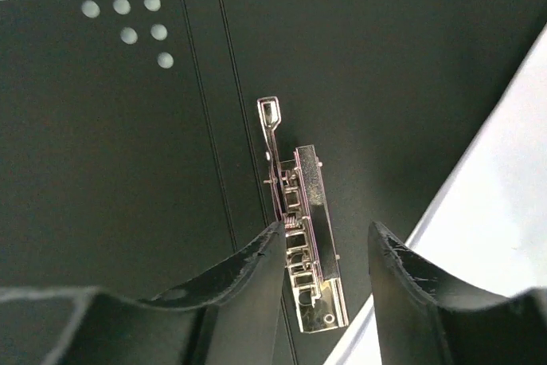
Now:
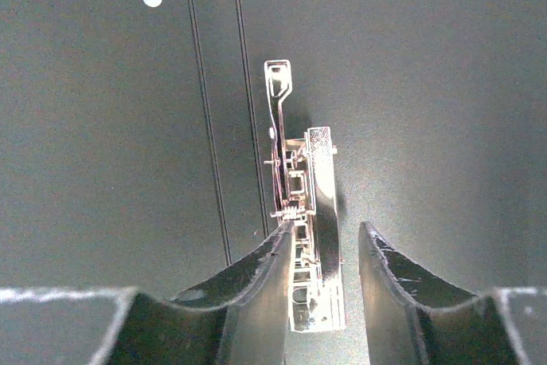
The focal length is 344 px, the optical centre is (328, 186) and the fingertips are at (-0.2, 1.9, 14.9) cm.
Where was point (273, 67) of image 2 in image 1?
[264, 103]
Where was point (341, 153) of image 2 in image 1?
[328, 167]
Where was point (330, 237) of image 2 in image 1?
[325, 239]
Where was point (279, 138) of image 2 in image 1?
[275, 160]
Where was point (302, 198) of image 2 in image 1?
[299, 210]
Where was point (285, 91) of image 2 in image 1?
[276, 121]
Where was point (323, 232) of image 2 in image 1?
[319, 238]
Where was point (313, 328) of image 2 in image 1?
[320, 328]
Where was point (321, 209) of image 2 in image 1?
[315, 217]
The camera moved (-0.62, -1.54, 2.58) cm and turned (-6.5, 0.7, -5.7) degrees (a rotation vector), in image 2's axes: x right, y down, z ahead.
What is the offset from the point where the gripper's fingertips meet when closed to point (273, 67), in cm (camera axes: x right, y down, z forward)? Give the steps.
Same point in image 1: (264, 103)
Lens distortion: small
Without the rotation = (264, 103) rotated by (6.5, -0.7, 5.7) degrees = (268, 54)
Parallax in y = 54 - 67 = -13 px
Pixels from centre = 54 - 186 = -132 px
Depth = (focal length * move down - pixels from centre * move ahead) / parallax = (344 * (-1.54) - (-132) * 2.58) / (-13) = (-529.76 - (-340.56)) / (-13) = -189.2 / (-13) = 14.6 cm
Right of the camera = (x - centre x) * depth / focal length = (273 - 328) * 14.6 / 344 = -2.3 cm
Down from the camera = (y - centre y) * depth / focal length = (67 - 186) * 14.6 / 344 = -5.1 cm
Offset = (right, down, depth) - fingertips = (-2.3, -5.1, 14.6) - (-0.2, 1.9, 14.9) = (-2.1, -7.0, -0.3) cm
Between the fingers? no
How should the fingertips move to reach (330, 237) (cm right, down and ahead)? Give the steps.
Same point in image 1: (325, 239)
Lens distortion: small
Without the rotation = (325, 239) rotated by (6.5, -0.7, 5.7) degrees = (318, 199)
Parallax in y = 199 - 237 = -38 px
Pixels from centre = 199 - 186 = 13 px
Depth = (focal length * move down - pixels from centre * move ahead) / parallax = (344 * (-1.54) - 13 * 2.58) / (-38) = (-529.76 - 33.54) / (-38) = -563.3 / (-38) = 14.8 cm
Right of the camera = (x - centre x) * depth / focal length = (330 - 328) * 14.8 / 344 = 0.1 cm
Down from the camera = (y - centre y) * depth / focal length = (237 - 186) * 14.8 / 344 = 2.2 cm
Offset = (right, down, depth) - fingertips = (0.1, 2.2, 14.8) - (-0.2, 1.9, 14.9) = (0.3, 0.3, -0.1) cm
Between the fingers? yes
